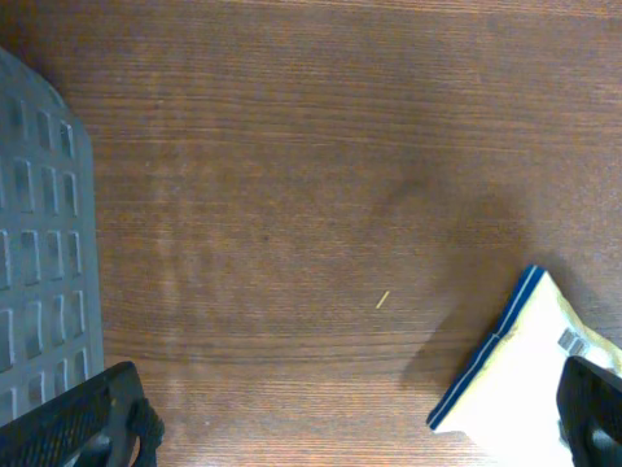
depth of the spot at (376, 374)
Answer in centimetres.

31

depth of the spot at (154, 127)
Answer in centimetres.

33

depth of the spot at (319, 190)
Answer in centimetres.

32

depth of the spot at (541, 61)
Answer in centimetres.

31

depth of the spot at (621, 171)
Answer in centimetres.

30

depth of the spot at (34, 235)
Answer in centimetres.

25

